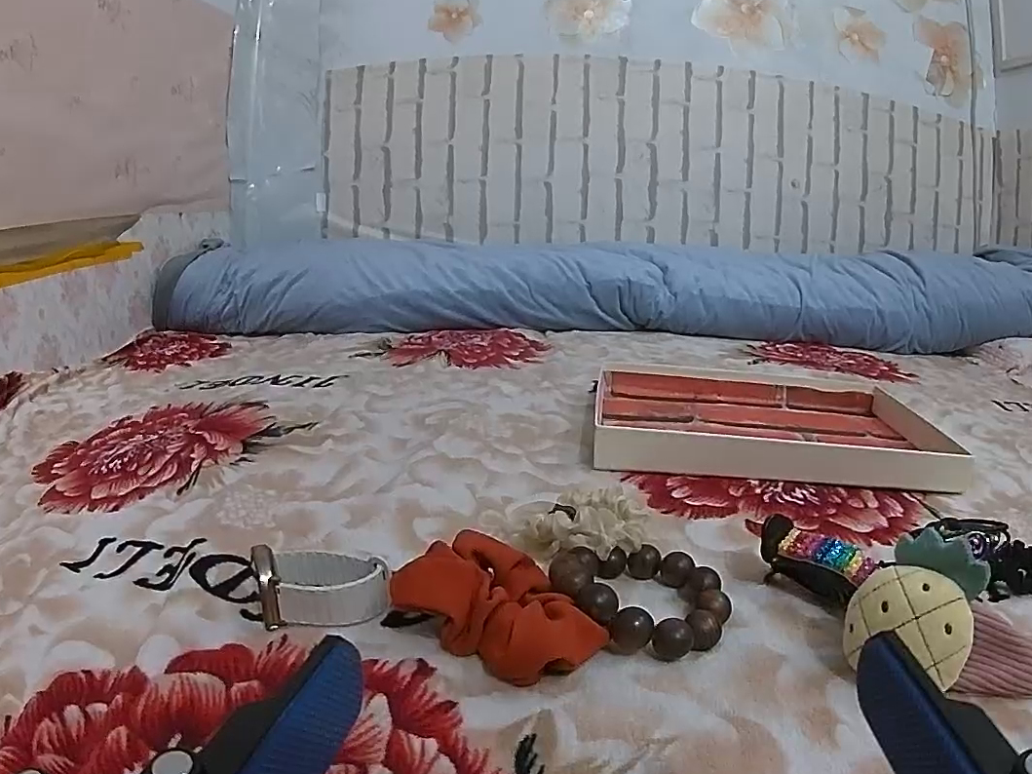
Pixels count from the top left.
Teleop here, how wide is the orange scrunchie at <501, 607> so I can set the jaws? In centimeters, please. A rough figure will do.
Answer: Around 8 centimeters.
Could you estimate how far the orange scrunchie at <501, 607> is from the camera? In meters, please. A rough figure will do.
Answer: Around 0.25 meters.
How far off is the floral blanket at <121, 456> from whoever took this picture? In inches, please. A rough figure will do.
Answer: Around 17 inches.
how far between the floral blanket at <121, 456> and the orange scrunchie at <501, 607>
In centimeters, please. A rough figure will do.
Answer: Around 44 centimeters.
